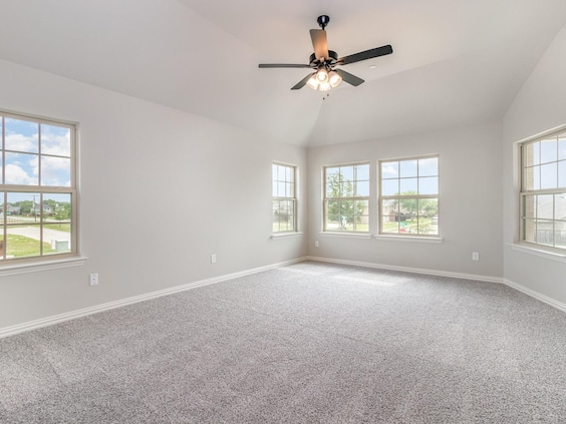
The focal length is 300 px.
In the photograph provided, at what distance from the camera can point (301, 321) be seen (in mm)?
3193

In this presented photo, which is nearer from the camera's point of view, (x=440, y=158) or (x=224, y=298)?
(x=224, y=298)

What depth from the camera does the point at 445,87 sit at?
14.6 ft

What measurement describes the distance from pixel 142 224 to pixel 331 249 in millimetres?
3869

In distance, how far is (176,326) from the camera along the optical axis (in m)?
3.06

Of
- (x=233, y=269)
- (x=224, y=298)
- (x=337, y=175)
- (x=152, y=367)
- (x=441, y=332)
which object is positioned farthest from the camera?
(x=337, y=175)

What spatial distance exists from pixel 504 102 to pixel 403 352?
3.98 m

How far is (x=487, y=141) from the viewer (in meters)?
4.82

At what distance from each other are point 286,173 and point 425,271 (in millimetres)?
3200

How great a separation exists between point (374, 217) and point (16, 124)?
17.6 feet

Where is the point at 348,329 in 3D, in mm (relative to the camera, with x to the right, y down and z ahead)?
(640, 1147, 2988)

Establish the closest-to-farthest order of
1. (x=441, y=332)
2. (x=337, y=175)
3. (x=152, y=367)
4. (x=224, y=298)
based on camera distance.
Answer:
1. (x=152, y=367)
2. (x=441, y=332)
3. (x=224, y=298)
4. (x=337, y=175)

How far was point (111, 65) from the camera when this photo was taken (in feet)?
10.7

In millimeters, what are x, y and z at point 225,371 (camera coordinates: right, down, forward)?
(-423, 1166, 2220)

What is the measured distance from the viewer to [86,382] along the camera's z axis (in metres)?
2.07

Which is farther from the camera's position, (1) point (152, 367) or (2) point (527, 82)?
(2) point (527, 82)

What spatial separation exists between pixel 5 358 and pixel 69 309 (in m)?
0.83

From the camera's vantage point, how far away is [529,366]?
232cm

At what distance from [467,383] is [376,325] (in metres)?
1.04

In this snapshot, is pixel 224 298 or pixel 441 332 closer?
pixel 441 332

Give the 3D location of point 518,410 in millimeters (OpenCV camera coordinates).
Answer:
(1382, 1168, 1816)

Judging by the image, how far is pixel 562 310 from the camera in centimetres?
346

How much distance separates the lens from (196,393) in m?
1.96
